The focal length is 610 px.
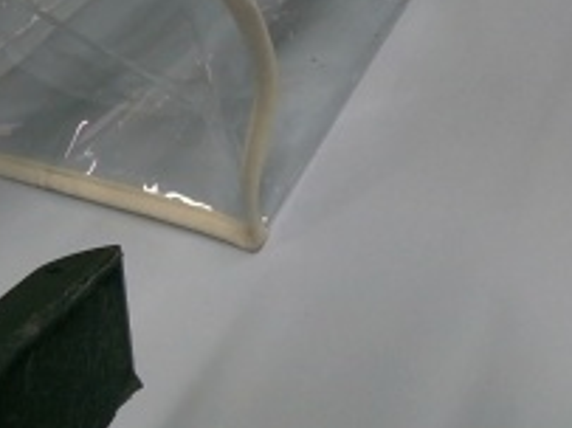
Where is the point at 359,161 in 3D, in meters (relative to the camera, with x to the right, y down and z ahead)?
(0.035, -0.024, 0.288)

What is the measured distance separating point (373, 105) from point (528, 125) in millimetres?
77

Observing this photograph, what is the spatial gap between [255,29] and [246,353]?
0.386ft

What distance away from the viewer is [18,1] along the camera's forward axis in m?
0.42

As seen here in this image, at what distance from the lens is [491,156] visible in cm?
28.0

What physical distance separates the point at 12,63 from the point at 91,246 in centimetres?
15.9

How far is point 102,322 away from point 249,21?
5.76 inches

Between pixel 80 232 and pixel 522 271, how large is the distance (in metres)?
0.19

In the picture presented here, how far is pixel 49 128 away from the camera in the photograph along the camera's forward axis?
1.086 ft

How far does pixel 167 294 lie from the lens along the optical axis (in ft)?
0.83

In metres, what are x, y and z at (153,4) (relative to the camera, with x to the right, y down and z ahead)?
(-0.082, -0.131, 0.394)

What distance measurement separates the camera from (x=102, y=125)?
0.33 m

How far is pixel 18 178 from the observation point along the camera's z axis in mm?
306

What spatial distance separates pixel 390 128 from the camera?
30.0cm

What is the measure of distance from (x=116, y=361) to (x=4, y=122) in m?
0.29

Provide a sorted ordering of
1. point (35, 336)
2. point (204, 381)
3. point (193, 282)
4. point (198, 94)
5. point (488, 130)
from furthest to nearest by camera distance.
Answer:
point (198, 94) → point (488, 130) → point (193, 282) → point (204, 381) → point (35, 336)

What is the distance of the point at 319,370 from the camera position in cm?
22.4

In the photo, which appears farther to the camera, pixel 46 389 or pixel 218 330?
pixel 218 330

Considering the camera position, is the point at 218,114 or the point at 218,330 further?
the point at 218,114

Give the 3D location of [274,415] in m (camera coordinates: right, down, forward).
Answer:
(-0.004, 0.071, 0.215)

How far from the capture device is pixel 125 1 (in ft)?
1.31

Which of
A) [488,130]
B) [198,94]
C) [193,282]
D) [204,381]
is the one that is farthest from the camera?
[198,94]

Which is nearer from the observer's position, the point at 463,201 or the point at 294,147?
the point at 463,201
